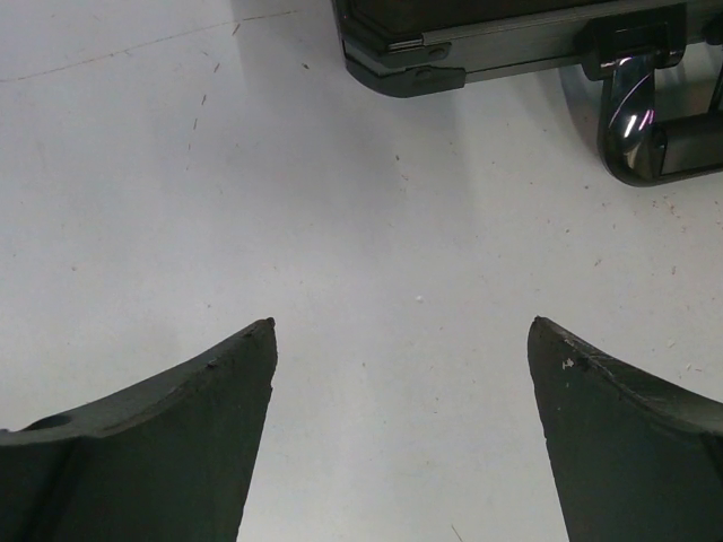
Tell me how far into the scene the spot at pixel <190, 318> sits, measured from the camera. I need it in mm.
Roughly 213 millimetres
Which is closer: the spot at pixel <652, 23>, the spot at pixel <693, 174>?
The spot at pixel <652, 23>
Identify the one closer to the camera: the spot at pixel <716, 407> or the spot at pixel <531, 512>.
The spot at pixel <716, 407>
